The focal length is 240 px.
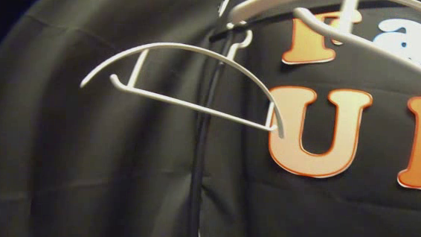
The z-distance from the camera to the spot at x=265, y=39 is 859 millimeters.
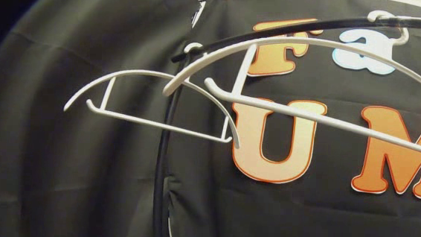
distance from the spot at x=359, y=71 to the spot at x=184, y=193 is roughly 808 millimeters
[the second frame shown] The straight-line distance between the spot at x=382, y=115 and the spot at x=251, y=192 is 516 millimeters.
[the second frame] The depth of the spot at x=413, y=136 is 510 millimeters.
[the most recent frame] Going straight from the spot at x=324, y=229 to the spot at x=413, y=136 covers 436 millimeters.
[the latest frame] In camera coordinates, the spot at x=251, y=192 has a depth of 746 millimeters.
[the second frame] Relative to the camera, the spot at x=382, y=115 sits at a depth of 580 millimeters.
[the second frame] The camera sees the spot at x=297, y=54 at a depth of 793 millimeters.
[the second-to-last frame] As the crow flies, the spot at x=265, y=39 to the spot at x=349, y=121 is 480 millimeters.
